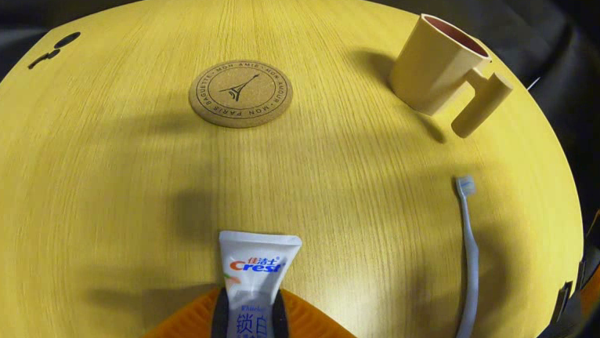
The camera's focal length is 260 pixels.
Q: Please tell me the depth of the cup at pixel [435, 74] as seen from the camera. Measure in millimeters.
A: 186 mm
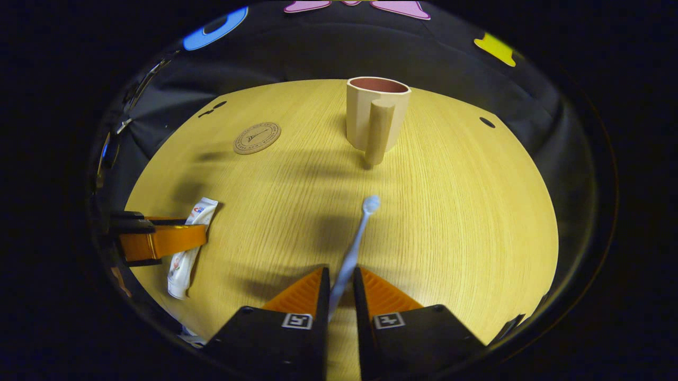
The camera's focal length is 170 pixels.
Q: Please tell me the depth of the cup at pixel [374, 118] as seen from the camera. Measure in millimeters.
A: 139 mm
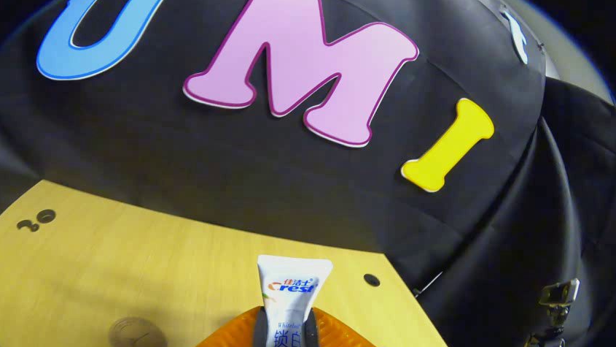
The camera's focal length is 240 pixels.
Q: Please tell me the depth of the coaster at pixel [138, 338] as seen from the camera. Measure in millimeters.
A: 176 mm
